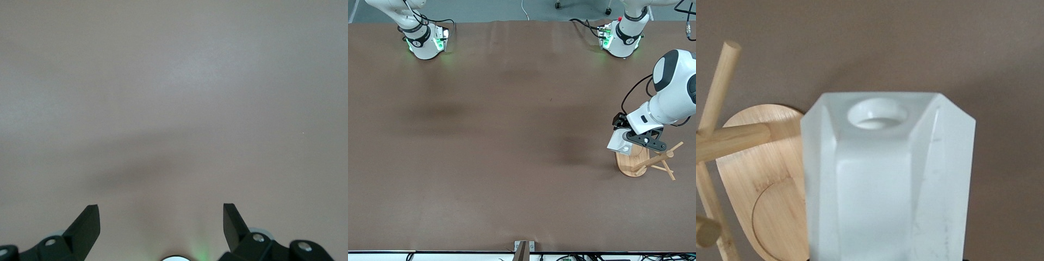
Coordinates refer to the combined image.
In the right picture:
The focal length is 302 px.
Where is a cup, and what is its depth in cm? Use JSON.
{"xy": [889, 222], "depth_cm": 9.1}
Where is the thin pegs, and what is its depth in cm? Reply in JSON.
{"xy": [702, 147], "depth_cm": 21.8}
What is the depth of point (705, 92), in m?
0.349
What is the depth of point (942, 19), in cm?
35.7
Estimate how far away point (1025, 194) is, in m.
0.412
